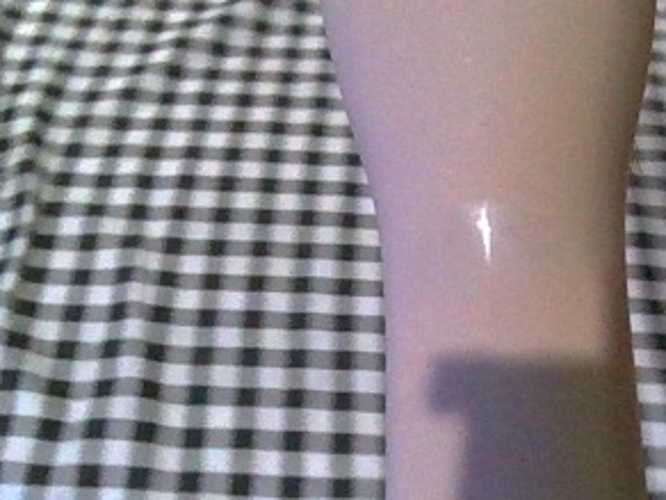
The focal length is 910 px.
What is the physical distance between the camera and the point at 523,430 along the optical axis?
0.242 feet

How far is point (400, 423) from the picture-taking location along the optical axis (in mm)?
80

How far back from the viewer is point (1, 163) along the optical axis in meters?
0.487

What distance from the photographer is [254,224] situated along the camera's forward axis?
46.0 cm

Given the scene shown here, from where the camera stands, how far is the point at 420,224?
86 millimetres

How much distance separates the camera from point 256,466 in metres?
0.381

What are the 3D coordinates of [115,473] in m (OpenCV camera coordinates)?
(-0.091, 0.094, 0.381)

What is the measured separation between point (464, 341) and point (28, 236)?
407 mm

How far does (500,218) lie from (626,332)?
0.016 m

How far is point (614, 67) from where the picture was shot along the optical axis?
90 mm

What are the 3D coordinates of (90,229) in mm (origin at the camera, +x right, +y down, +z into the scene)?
(-118, -9, 461)

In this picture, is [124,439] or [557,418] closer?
[557,418]

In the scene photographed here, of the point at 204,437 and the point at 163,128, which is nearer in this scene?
the point at 204,437

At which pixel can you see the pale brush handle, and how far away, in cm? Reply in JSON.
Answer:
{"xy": [486, 124], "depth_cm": 8.6}

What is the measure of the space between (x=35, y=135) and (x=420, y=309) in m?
0.447

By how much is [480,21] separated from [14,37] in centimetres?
49.6

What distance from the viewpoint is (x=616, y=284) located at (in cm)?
8.3

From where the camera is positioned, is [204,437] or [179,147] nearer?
[204,437]
